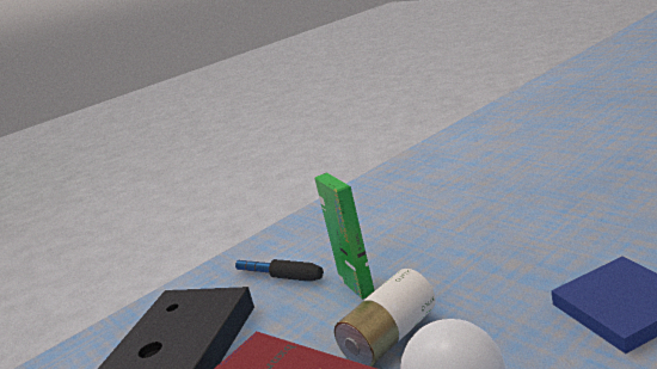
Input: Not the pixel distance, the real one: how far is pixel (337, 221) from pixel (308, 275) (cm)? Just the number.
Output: 5
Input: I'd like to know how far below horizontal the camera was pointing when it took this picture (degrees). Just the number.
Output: 22
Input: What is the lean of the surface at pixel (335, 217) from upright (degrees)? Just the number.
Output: 0
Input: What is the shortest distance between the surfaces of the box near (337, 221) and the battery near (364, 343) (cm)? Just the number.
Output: 2
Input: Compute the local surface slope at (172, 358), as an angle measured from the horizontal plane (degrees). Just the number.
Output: 0
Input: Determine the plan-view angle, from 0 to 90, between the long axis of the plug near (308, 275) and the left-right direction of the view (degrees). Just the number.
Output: 29
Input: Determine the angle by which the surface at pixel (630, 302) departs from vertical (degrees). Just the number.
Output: 90
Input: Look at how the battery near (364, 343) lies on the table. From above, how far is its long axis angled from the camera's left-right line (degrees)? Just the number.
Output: 45
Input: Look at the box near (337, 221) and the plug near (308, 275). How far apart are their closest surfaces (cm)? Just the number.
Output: 1
